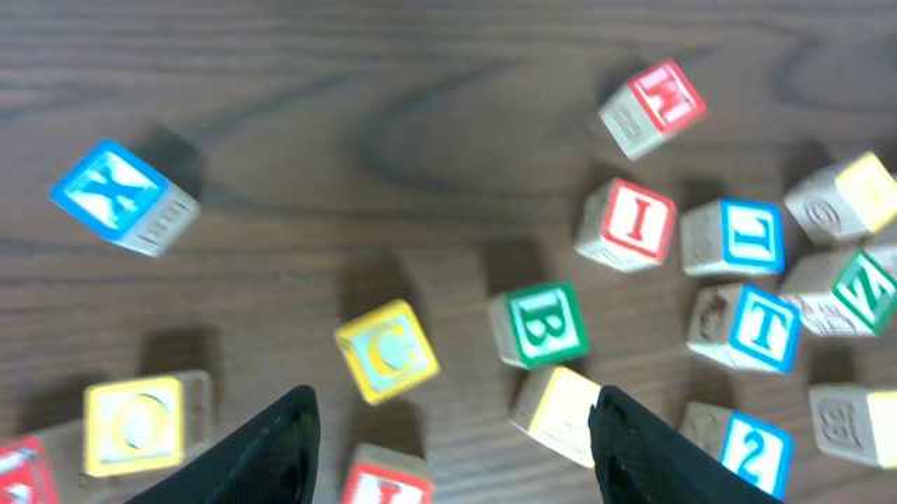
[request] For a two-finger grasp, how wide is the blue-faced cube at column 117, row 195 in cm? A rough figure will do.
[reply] Around 3 cm.
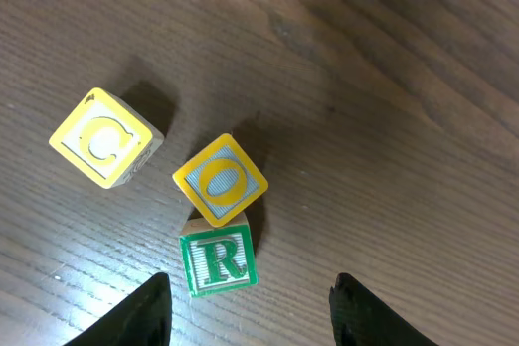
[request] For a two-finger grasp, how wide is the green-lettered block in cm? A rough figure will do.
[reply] Around 3 cm.
